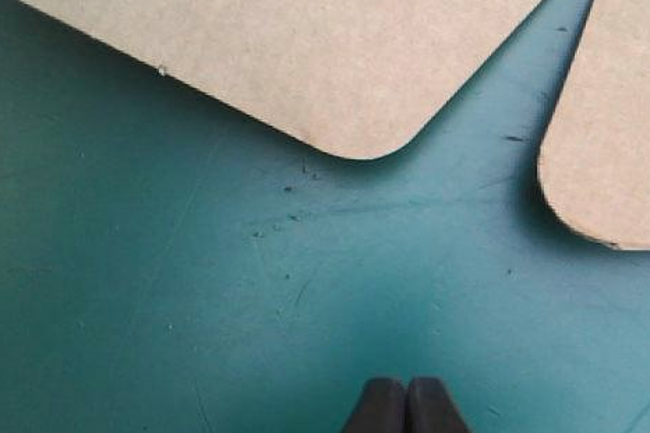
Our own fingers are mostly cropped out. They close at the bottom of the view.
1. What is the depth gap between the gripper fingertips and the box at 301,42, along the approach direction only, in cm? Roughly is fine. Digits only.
8
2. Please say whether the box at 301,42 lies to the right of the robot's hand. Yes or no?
no
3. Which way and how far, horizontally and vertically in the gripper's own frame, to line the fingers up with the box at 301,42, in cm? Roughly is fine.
3 to the left; 6 up
